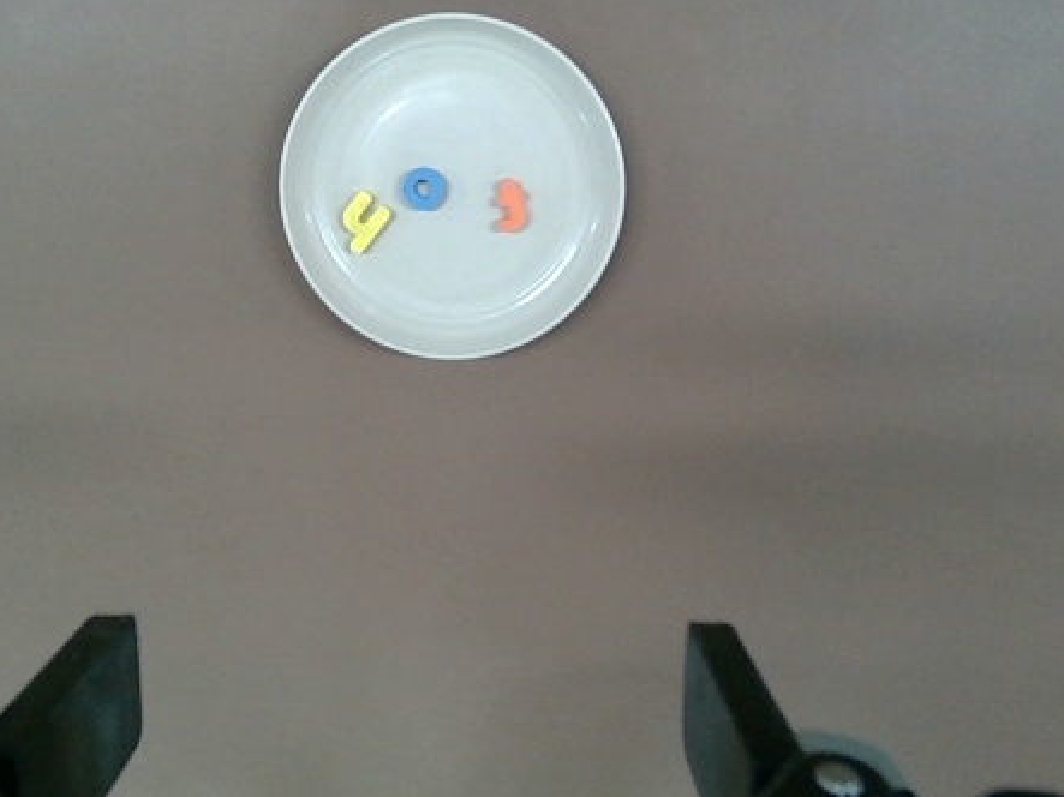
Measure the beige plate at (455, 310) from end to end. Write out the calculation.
Real size ≈ 19.8 cm
Endpoints: (279, 187), (625, 187)
Size in pixels = 625 - 279 = 346 px
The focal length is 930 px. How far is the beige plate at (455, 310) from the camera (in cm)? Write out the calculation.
Distance = focal length * real size / size in pixels = 930 * 19.8 / 346 = 53.2 cm
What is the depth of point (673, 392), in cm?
58.2
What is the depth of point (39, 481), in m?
0.59
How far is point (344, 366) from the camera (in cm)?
57.8
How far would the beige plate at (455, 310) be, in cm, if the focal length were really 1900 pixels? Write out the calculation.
Distance = focal length * real size / size in pixels = 1900 * 19.8 / 346 = 108.7 cm
